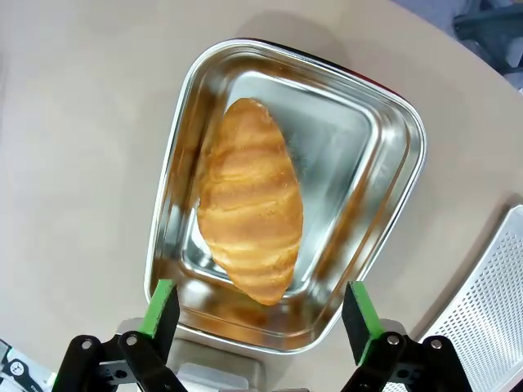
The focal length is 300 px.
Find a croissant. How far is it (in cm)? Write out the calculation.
Location: (249, 233)
Edge pixels: (198, 202), (301, 202)
Apparent size = 301 - 198 = 103 px
Actual size ≈ 6.3 cm
Depth = focal length × actual size / apparent size = 300 × 6.3 / 103 = 18.3 cm
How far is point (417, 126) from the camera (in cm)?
13.1
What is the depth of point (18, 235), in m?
0.242
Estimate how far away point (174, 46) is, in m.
0.170
